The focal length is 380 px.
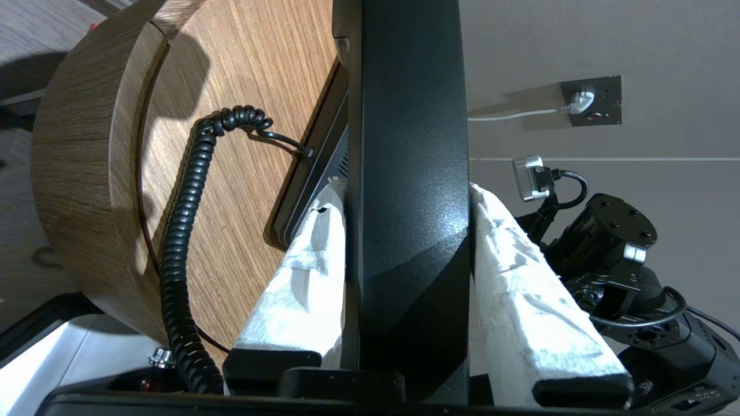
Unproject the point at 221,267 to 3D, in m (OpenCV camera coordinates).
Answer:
(-0.114, 0.041, 0.285)

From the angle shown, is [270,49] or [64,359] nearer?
[270,49]

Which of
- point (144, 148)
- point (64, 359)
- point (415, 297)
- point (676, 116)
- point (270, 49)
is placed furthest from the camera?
point (676, 116)

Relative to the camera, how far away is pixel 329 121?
0.34m

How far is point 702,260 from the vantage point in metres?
0.80

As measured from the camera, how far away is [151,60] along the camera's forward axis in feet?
0.80

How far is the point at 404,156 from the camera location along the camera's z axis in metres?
0.10

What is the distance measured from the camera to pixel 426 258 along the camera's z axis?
9.3 centimetres

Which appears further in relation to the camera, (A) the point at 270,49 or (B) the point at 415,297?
(A) the point at 270,49

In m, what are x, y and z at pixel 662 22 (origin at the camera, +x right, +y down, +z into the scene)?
(0.381, -0.252, 0.494)

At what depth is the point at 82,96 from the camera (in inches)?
9.73

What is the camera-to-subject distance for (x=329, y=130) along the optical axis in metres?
0.34

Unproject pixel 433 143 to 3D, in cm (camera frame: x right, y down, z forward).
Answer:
(1.6, -1.8, 9.9)

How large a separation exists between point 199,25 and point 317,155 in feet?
0.43

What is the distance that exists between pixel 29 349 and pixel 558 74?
0.88 m

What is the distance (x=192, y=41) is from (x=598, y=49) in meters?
0.57

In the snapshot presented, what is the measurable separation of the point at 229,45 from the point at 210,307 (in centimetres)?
20.3

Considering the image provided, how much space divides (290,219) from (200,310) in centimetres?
9.6

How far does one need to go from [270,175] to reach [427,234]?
24.8cm

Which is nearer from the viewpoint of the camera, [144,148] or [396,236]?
[396,236]

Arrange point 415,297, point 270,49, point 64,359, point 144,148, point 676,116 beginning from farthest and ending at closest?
point 676,116, point 64,359, point 270,49, point 144,148, point 415,297

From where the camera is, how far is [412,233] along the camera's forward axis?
9.4 cm

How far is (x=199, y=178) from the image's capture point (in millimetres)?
265
